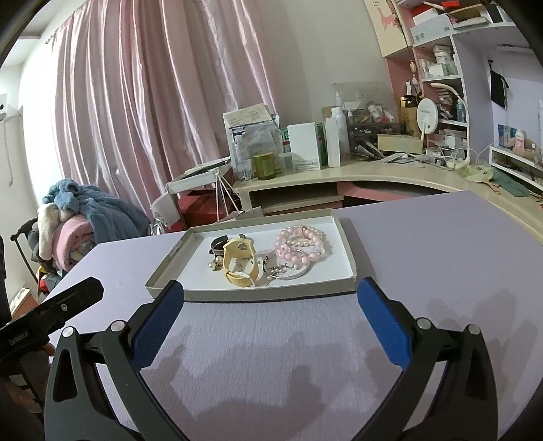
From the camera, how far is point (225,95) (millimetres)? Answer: Roughly 944 mm.
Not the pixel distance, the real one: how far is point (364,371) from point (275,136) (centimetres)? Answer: About 78.7 cm.
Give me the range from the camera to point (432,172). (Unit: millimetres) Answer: Approximately 570 mm.
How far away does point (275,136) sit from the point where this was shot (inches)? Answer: I'd estimate 30.3 in.
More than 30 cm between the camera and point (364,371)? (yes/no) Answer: no
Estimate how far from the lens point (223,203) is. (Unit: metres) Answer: Close to 0.738 m.
